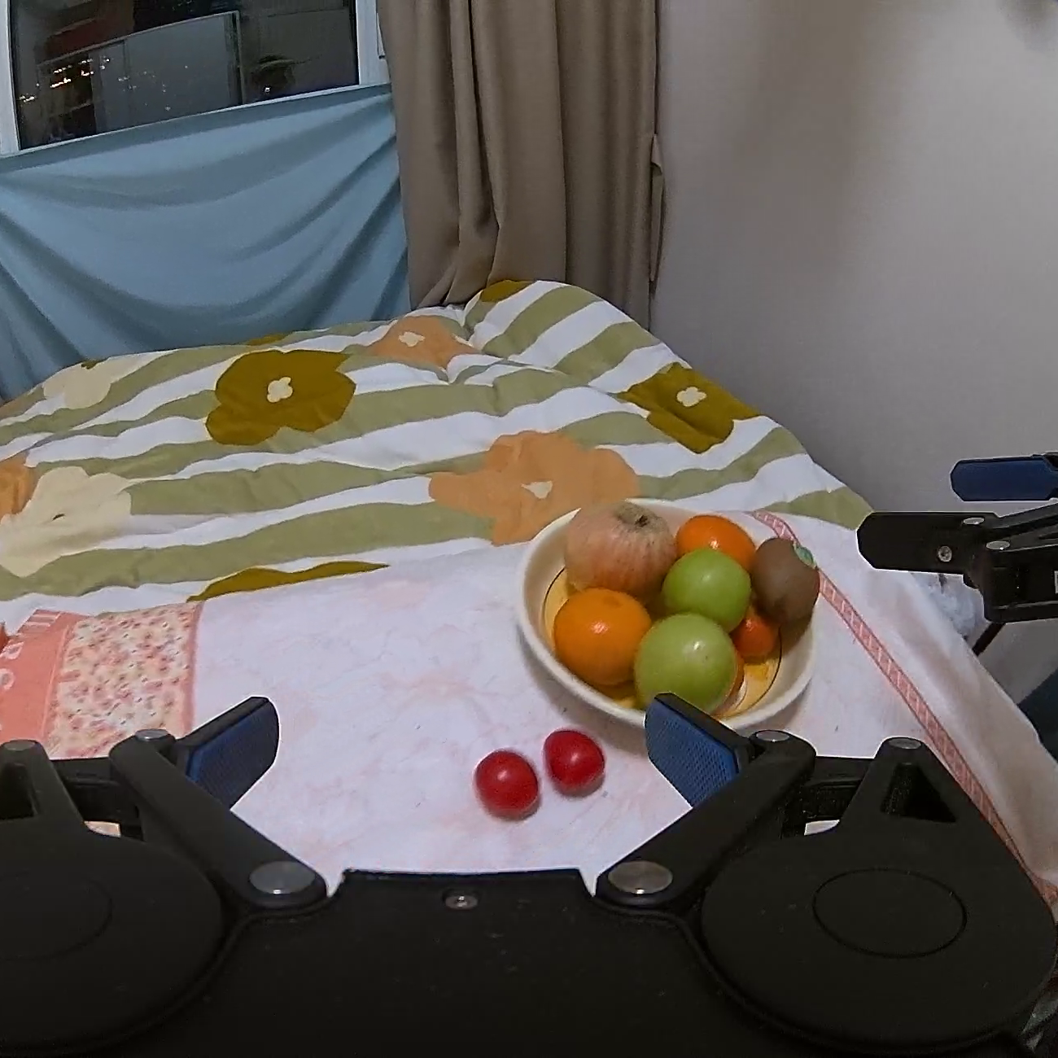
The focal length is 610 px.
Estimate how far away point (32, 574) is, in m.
0.69
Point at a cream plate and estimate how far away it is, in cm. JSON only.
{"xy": [772, 681], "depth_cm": 33.4}
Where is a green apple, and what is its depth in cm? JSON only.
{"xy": [686, 655], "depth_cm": 27.5}
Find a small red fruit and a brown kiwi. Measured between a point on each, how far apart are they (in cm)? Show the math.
Small red fruit: pixel (574, 758), depth ≈ 29.0 cm
Brown kiwi: pixel (786, 578), depth ≈ 32.1 cm
Offset across the image ≈ 16.2 cm
Depth offset = 32.1 - 29.0 = 3.1 cm
Straight-line distance = √(offset across the image² + depth offset²) = √(16.2² + 3.1²) = 16.5 cm
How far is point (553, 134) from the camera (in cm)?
105.1
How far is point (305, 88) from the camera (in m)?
1.06
